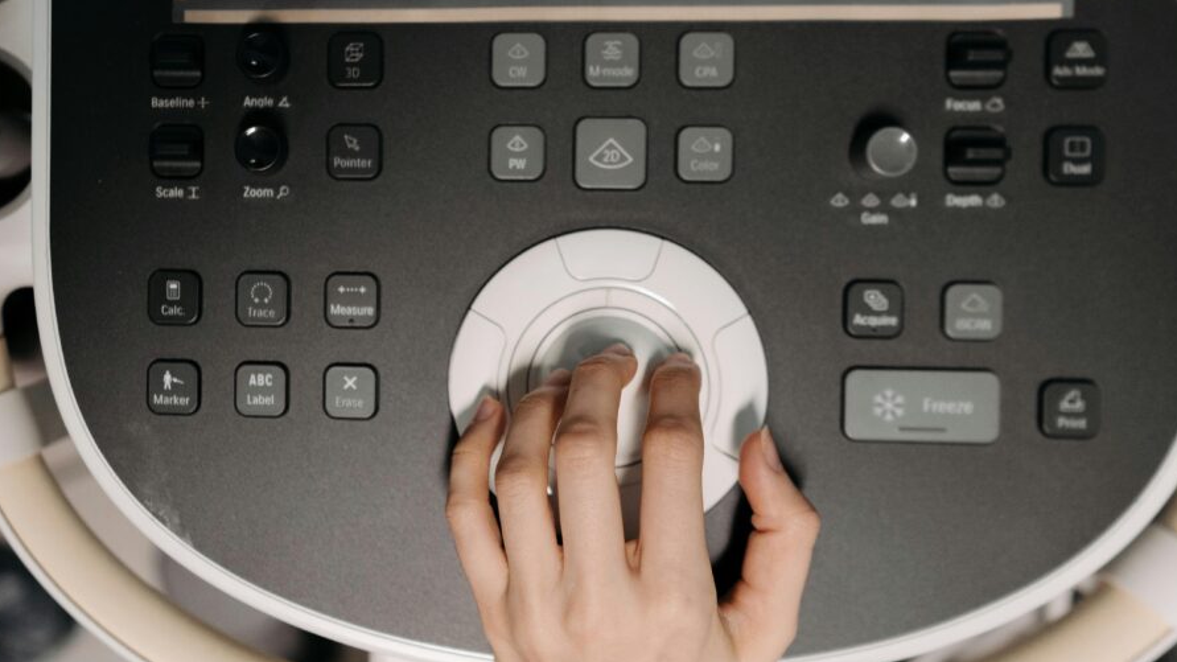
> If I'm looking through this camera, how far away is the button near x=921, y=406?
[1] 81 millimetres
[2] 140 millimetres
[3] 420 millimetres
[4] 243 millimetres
[3]
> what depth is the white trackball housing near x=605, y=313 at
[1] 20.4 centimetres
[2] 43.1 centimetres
[2]
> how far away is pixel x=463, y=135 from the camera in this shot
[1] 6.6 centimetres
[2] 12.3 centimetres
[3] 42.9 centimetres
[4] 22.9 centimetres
[3]
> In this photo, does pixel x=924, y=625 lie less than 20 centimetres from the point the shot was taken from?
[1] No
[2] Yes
[1]
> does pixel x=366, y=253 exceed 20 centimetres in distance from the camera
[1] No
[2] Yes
[2]
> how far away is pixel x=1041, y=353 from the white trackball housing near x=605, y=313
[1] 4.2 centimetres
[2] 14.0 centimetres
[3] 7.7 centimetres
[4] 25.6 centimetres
[2]
